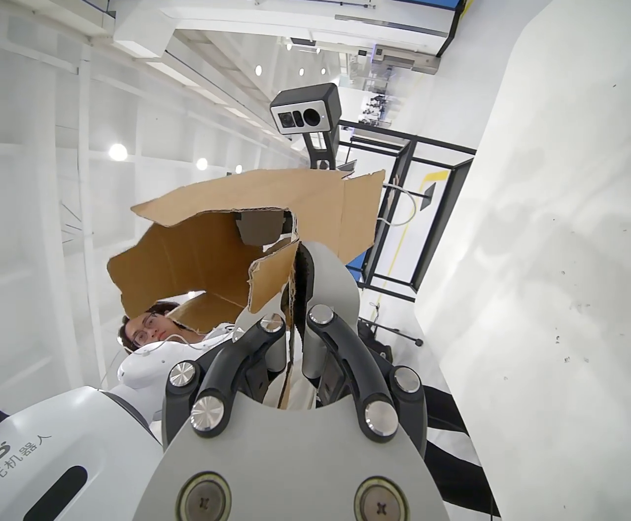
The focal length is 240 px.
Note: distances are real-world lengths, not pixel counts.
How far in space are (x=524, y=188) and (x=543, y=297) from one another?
0.155 m

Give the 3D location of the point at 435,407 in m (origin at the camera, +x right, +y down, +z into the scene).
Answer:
(0.500, 0.576, 0.823)

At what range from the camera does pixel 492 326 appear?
0.950 feet

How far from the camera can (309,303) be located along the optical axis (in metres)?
0.093

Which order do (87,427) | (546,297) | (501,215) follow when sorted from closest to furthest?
(546,297) < (87,427) < (501,215)

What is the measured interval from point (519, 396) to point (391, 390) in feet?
0.891

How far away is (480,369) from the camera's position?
289 mm

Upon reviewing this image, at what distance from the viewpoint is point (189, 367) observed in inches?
2.97

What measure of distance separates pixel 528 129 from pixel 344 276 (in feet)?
1.350

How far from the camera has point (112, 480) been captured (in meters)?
0.236

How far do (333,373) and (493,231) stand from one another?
1.281 feet

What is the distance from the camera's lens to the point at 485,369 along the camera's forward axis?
0.913 feet

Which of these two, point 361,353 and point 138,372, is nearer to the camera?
point 361,353

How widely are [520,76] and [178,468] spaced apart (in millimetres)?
588

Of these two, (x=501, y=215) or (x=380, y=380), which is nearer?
(x=380, y=380)

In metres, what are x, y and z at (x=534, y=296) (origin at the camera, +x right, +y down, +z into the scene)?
(0.257, 0.050, 0.237)

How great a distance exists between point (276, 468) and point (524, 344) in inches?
12.27

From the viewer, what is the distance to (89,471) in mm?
230

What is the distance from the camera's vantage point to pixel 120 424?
0.986ft

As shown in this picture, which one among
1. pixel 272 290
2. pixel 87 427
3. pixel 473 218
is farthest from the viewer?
pixel 473 218

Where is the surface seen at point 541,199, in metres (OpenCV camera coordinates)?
(0.290, -0.061, 0.258)

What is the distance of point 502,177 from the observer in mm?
344
